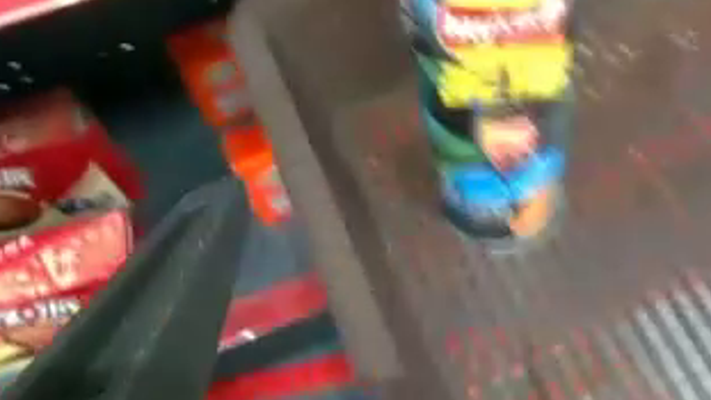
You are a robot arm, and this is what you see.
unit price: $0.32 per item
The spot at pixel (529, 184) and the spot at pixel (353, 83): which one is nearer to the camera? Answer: The spot at pixel (529, 184) is nearer.
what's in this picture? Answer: A blurry close-up of a colorful can-like container on a brownish surface, with red packages and a dark gripper finger at the left.
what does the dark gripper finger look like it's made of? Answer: It looks like dark plastic or rubber.
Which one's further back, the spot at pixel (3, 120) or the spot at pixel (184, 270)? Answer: The spot at pixel (3, 120), by depth.
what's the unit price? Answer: $0.32 per item
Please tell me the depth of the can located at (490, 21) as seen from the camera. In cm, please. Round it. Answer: Approximately 27 centimeters.
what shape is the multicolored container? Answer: It's roughly a cylinder.
